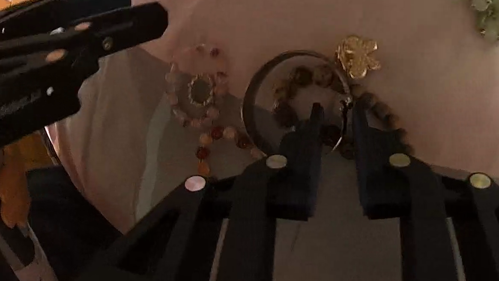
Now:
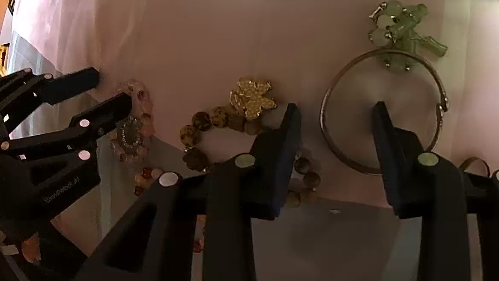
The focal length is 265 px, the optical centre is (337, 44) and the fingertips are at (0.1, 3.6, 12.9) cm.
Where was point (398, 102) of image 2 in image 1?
[488, 69]
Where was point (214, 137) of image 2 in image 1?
[309, 96]
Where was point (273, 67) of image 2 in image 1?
[377, 29]
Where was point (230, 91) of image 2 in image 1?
[337, 46]
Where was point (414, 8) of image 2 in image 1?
out of view
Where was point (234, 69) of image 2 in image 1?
[333, 29]
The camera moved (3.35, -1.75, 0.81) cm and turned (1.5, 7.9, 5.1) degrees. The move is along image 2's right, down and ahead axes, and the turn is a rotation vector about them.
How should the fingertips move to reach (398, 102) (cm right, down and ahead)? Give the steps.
In image 1: (488, 69)
Lens distortion: too large to triangulate
Depth by eye ~ 12.2 cm
Right of the camera ~ 2.9 cm
Down from the camera ~ 2.8 cm
From the fingertips = (right, down, depth) - fingertips = (2.9, 2.8, 12.2) - (0.1, 3.6, 12.9) = (2.8, -0.8, -0.7) cm
Between the fingers? maybe
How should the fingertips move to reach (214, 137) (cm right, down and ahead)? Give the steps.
In image 1: (309, 96)
Lens distortion: too large to triangulate
Depth by eye ~ 12.5 cm
Right of the camera ~ -6.6 cm
Down from the camera ~ 5.0 cm
From the fingertips = (right, down, depth) - fingertips = (-6.6, 5.0, 12.5) - (0.1, 3.6, 12.9) = (-6.7, 1.4, -0.4) cm
Between the fingers? no
